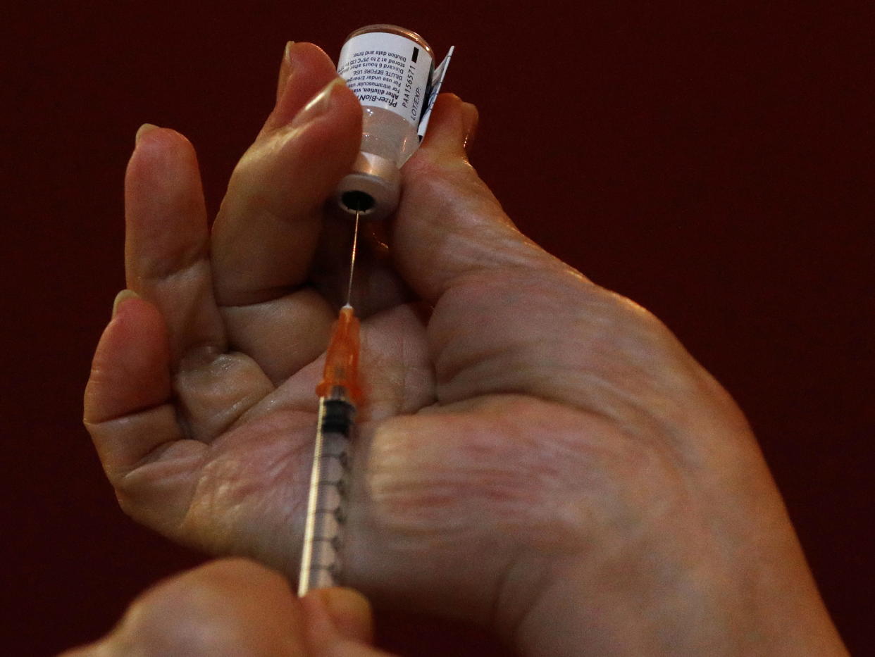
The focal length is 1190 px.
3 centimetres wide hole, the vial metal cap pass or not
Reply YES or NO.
YES
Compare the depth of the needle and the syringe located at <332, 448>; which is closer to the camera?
the syringe
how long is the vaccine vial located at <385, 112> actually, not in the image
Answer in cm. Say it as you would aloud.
four centimetres
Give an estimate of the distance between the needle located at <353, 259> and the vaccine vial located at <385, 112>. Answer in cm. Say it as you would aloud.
three centimetres
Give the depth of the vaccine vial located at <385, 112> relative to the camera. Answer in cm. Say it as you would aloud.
twenty-two centimetres
